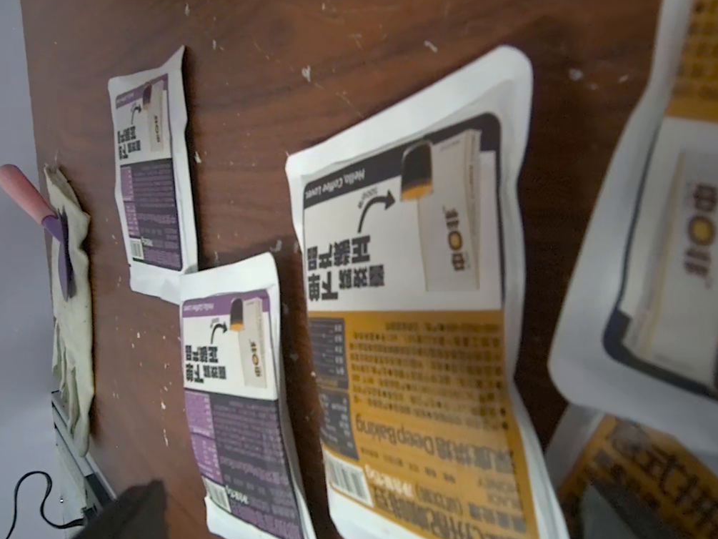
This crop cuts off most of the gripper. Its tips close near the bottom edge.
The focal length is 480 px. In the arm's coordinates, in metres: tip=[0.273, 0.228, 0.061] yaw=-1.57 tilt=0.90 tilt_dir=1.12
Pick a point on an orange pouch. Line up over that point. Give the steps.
Orange pouch: at (424, 374)
Where the gripper would land: (445, 460)
Offset right in the image ≈ -0.006 m
Offset up in the image ≈ 0.018 m
Image right, in the arm's axes = (cos(yaw), sin(yaw)) = (cos(-1.57), sin(-1.57)) = (0.001, -1.000)
Image up, in the arm's axes = (-sin(yaw), cos(yaw)) = (1.000, 0.001)
Move = offset right * image right + offset up * image up = -0.006 * (0.001, -1.000) + 0.018 * (1.000, 0.001) = (0.018, 0.006) m
Goal = tip + move = (0.273, 0.228) + (0.018, 0.006) = (0.291, 0.234) m
Length of the move = sqrt(0.018^2 + 0.006^2) = 0.019 m
Lined up before the move (within 0.02 m)? 0.019 < 0.02, so yes
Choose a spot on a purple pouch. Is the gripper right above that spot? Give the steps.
Purple pouch: at (247, 404)
Where the gripper would land: (445, 460)
Offset right in the image ≈ -0.105 m
Offset up in the image ≈ -0.025 m (measured in the arm's xy plane; from this camera angle, the point appears above the landing spot)
Image right, in the arm's axes = (cos(yaw), sin(yaw)) = (cos(-1.57), sin(-1.57)) = (0.001, -1.000)
Image up, in the arm's axes = (-sin(yaw), cos(yaw)) = (1.000, 0.001)
Move = offset right * image right + offset up * image up = -0.105 * (0.001, -1.000) + (-0.025) * (1.000, 0.001) = (-0.025, 0.105) m
Goal = tip + move = (0.273, 0.228) + (-0.025, 0.105) = (0.248, 0.333) m
Length of the move = sqrt((-0.025)^2 + 0.105^2) = 0.108 m
Lined up (within 0.02 m)? 0.108 >= 0.02, so no
